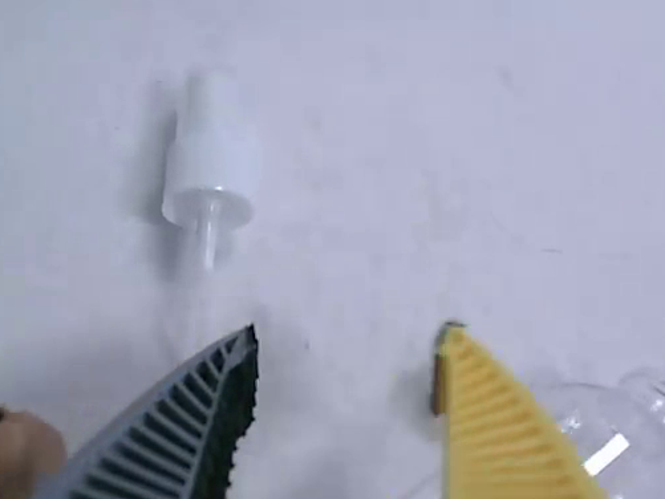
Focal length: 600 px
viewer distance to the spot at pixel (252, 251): 0.168 m
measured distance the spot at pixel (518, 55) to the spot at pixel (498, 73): 0.012 m
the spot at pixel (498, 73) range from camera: 0.205 m
